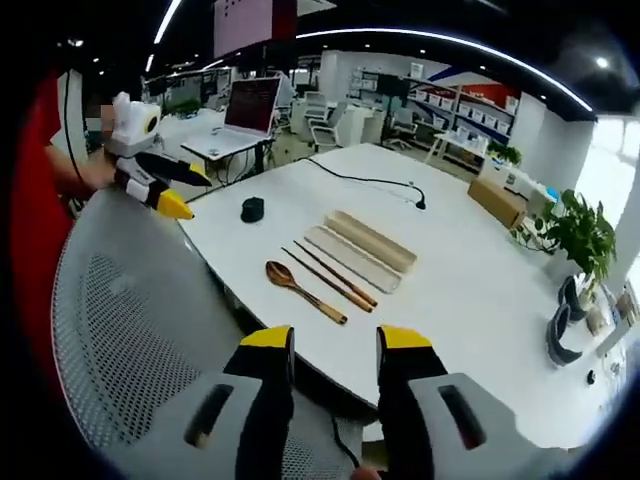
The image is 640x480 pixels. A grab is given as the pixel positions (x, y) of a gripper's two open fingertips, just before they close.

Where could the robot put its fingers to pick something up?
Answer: [[240, 209], [268, 211]]

